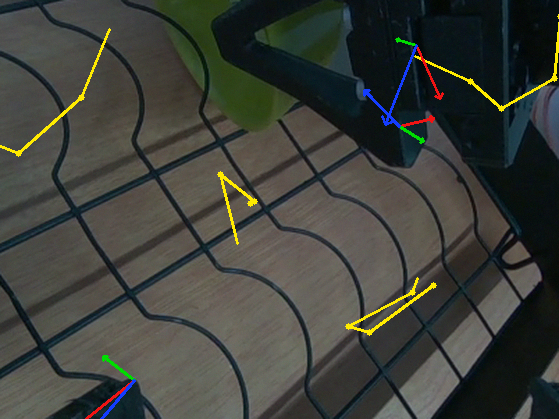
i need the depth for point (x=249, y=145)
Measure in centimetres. Approximately 28.7cm.
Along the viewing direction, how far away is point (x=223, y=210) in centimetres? Somewhere near 26.6cm.
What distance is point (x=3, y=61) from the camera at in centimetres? I'd estimate 24.9cm.
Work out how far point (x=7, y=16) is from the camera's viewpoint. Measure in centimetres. Approximately 25.9cm.
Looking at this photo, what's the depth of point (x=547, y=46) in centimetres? That's 14.4cm.
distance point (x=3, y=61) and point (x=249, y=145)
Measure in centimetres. The distance is about 11.6cm.
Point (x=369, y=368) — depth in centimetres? Approximately 26.5cm.
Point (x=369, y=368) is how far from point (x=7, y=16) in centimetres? Looks like 23.6cm.
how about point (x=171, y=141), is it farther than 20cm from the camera yes
